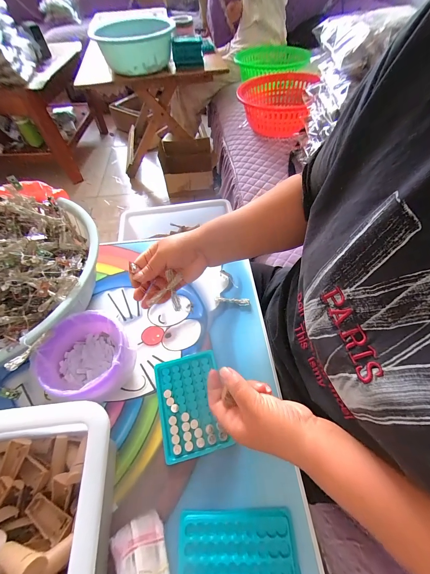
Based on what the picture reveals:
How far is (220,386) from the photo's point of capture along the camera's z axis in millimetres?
297

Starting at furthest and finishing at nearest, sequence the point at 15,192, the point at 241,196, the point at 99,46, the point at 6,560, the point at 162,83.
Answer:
the point at 162,83 > the point at 99,46 > the point at 241,196 > the point at 15,192 > the point at 6,560

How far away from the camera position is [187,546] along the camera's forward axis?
0.867ft

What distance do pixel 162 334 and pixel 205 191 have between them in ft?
3.799

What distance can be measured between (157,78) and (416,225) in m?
1.379

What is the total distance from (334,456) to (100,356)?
326 mm

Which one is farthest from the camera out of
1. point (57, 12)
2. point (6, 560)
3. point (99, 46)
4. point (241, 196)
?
point (57, 12)

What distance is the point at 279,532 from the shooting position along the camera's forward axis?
0.884 feet

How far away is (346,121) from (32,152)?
5.714 feet

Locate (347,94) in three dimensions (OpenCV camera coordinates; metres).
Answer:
(0.271, -0.394, 0.483)

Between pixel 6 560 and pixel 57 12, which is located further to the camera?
pixel 57 12

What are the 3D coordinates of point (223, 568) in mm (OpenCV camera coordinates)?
(10, 305, 255)

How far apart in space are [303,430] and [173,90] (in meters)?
1.594

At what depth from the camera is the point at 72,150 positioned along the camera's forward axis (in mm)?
1514

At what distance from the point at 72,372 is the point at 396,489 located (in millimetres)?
391

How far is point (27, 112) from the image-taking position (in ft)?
3.856

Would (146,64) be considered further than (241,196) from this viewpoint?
Yes

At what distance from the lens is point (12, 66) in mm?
1023

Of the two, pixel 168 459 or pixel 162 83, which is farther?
pixel 162 83

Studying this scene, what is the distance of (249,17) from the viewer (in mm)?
1221

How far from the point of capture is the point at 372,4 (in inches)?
66.69

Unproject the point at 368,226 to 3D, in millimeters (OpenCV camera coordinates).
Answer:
(130, -51, 199)

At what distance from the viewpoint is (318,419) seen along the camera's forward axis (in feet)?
0.841
